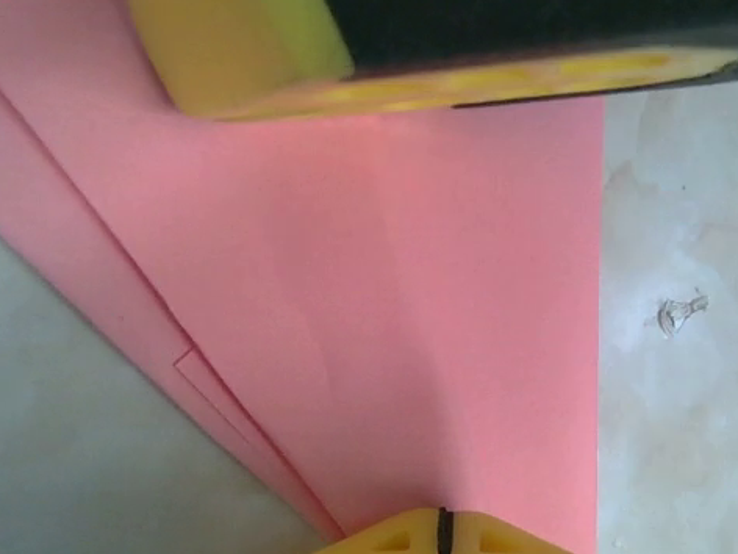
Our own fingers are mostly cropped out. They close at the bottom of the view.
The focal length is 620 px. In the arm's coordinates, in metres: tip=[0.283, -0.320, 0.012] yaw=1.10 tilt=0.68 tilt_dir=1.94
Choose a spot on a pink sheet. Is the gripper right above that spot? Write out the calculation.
Pink sheet: pixel (418, 301)
Spot straight below the gripper: (435, 541)
Error right in the image ≈ -0.004 m
Error up in the image ≈ 0.037 m
Image right, in the arm's axes = (cos(yaw), sin(yaw)) = (cos(1.10), sin(1.10)) = (0.454, 0.891)
Image up, in the arm's axes = (-sin(yaw), cos(yaw)) = (-0.891, 0.454)
Move = error right * image right + error up * image up = -0.004 * (0.454, 0.891) + 0.037 * (-0.891, 0.454) = (-0.035, 0.013) m
New position = tip + move = (0.283, -0.320) + (-0.035, 0.013) = (0.248, -0.307) m
Length of the move = sqrt((-0.035)^2 + 0.013^2) = 0.037 m
Lined up (within 0.02 m)? 0.037 >= 0.02, so no
